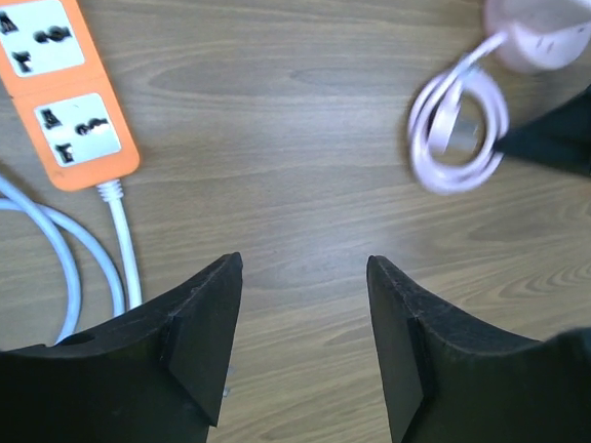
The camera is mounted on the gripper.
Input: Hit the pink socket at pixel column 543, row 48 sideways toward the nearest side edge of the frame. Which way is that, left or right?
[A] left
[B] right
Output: B
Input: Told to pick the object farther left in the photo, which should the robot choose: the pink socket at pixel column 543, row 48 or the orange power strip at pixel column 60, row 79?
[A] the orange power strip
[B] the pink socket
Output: A
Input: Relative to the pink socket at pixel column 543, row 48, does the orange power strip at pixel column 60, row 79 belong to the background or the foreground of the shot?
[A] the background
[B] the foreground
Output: B
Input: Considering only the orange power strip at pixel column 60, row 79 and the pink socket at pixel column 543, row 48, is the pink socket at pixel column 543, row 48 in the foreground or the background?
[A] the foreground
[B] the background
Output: B
